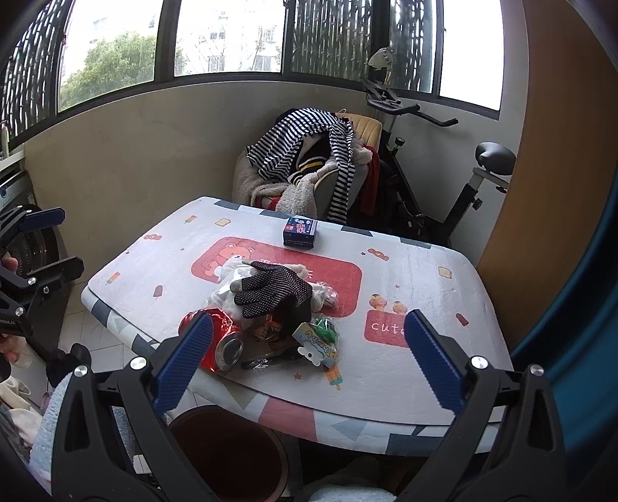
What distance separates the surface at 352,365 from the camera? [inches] Roughly 13.4 inches
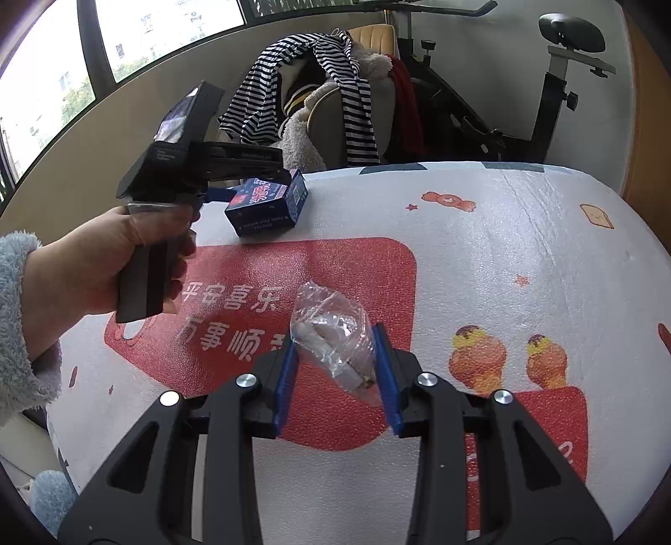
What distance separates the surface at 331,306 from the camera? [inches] Roughly 4.8 inches
